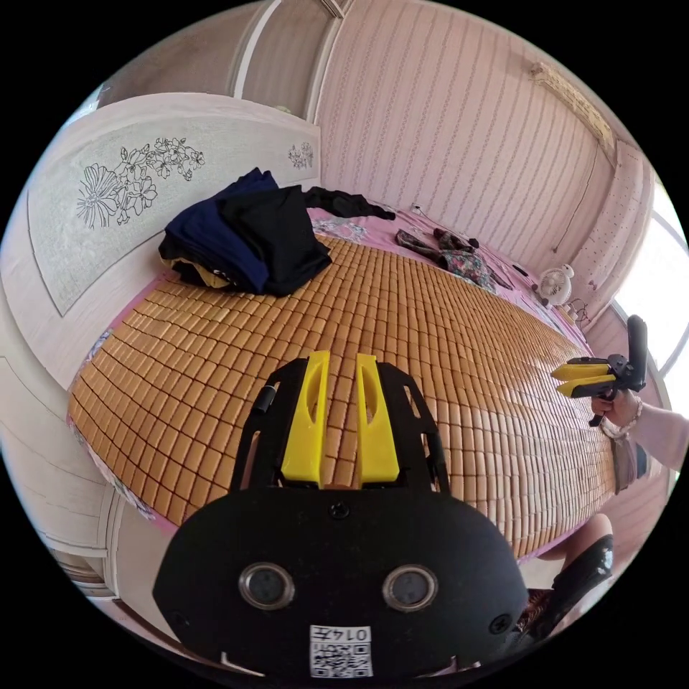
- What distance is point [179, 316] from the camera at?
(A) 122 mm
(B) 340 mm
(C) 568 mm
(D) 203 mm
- B
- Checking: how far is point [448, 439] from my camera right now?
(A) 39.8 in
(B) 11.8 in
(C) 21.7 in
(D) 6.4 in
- B
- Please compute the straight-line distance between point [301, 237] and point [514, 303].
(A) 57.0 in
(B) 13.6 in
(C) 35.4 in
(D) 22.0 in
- C
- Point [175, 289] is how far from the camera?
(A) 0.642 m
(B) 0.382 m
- B
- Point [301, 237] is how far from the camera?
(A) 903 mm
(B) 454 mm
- B
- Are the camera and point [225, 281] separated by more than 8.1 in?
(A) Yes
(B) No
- A
